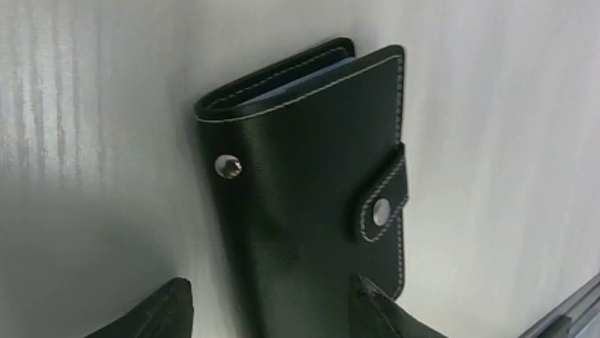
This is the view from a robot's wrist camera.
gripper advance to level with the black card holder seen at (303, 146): 0.029 m.
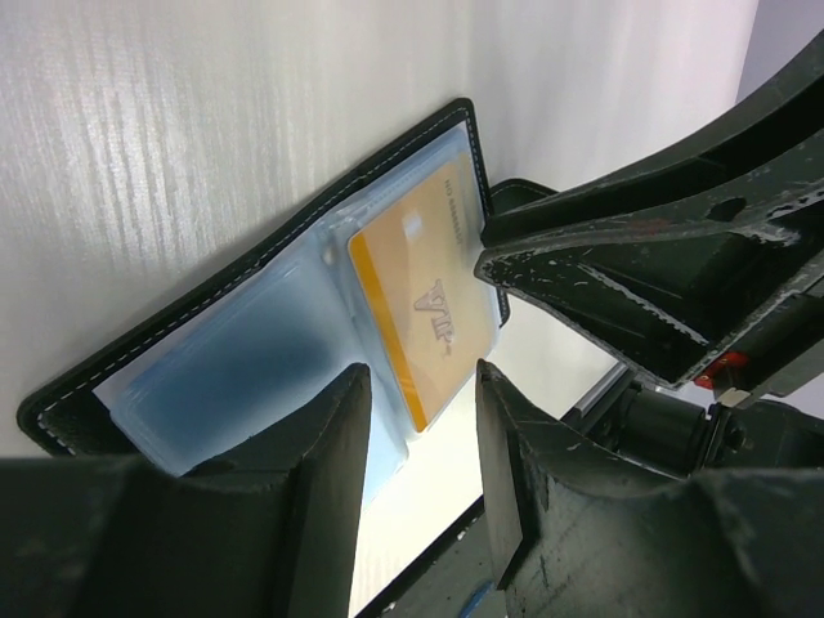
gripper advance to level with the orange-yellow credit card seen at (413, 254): 0.038 m.
